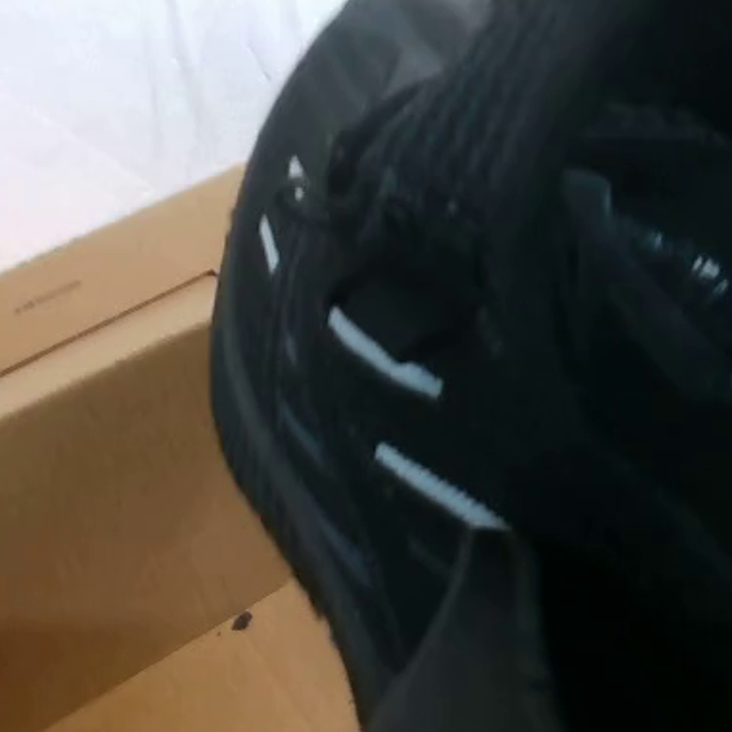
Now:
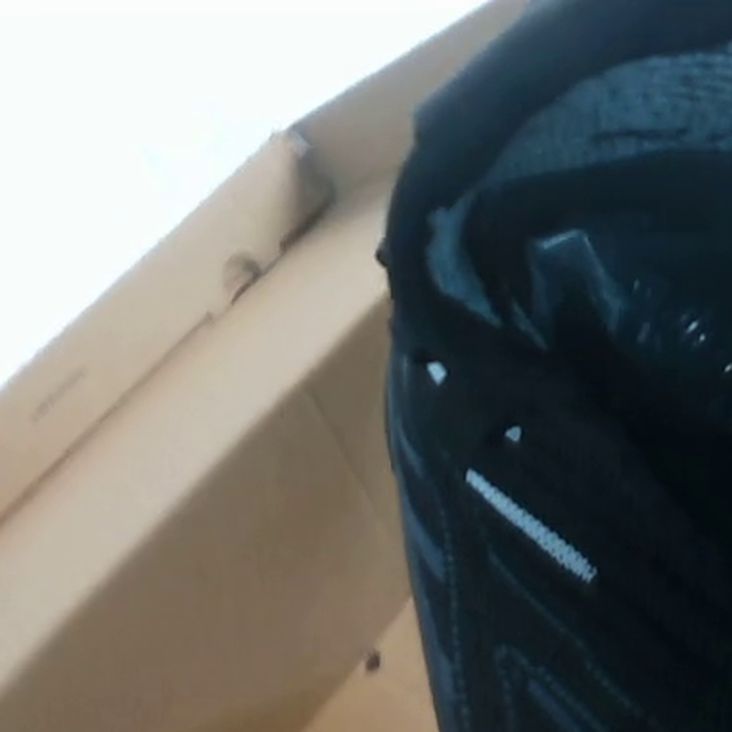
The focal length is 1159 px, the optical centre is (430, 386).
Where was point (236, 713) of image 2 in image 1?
[85, 621]
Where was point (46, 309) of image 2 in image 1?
[59, 214]
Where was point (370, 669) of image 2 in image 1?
[237, 628]
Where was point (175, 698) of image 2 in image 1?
[24, 581]
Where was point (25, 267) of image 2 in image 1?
[49, 168]
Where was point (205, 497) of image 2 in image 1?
[104, 391]
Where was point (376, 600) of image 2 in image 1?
[261, 562]
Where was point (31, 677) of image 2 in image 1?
out of view
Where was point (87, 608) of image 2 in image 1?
out of view
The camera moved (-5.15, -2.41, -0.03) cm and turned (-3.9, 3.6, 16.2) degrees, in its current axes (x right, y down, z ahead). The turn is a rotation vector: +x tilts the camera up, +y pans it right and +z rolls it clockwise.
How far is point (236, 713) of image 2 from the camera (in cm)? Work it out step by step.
Match in image 1: (85, 621)
Lens distortion: small
Without the rotation = (85, 621) rotated by (3.9, -3.6, -16.2) degrees = (80, 642)
Disparity in x = 80 - 236 = -156 px
Pixels from centre = 80 - 430 = -350 px
Depth = (focal length * move right - pixels from centre * move ahead) / disparity = (1159 * (-5.15) - (-350) * (-0.03)) / (-156) = (-5968.85 - 10.5) / (-156) = -5979.35 / (-156) = 38.3 cm
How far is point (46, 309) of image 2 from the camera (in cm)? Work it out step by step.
Match in image 1: (59, 214)
Lens distortion: small
Without the rotation = (59, 214) rotated by (3.9, -3.6, -16.2) degrees = (-72, 254)
Disparity in x = -72 - 46 = -118 px
Pixels from centre = -72 - 430 = -502 px
Depth = (focal length * move right - pixels from centre * move ahead) / disparity = (1159 * (-5.15) - (-502) * (-0.03)) / (-118) = (-5968.85 - 15.06) / (-118) = -5983.91 / (-118) = 50.7 cm
